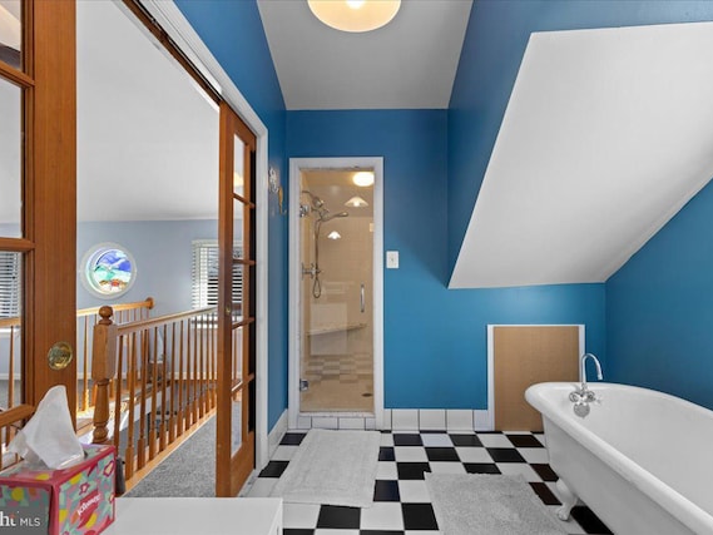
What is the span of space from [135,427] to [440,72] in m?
3.69

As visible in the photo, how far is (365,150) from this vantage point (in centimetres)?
294

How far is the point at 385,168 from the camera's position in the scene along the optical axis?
116 inches

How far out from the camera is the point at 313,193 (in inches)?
121

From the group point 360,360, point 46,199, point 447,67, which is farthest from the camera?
point 360,360

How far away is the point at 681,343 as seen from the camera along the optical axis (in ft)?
6.86

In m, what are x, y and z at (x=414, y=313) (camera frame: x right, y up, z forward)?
(0.43, -0.35, 2.90)

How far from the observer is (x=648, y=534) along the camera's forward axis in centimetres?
117

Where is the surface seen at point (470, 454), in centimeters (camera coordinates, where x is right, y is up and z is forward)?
(72, -117, 244)

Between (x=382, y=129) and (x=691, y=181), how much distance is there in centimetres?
188

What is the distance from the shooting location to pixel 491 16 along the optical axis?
181 cm

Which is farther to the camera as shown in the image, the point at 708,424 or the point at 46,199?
the point at 708,424

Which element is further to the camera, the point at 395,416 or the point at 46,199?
the point at 395,416

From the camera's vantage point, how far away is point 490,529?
169cm

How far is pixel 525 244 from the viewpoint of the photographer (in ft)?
7.87

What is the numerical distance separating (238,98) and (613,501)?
2.25 metres

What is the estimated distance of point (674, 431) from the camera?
5.69 feet

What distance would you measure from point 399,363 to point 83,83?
2.91m

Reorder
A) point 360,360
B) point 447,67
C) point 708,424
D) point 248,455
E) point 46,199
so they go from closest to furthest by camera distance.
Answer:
point 46,199
point 708,424
point 248,455
point 447,67
point 360,360

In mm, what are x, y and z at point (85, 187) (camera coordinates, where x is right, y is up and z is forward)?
(-2679, 794, 3882)

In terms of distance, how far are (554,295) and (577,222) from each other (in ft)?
2.60

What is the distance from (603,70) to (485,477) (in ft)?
6.61

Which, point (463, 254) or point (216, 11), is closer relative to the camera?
point (216, 11)
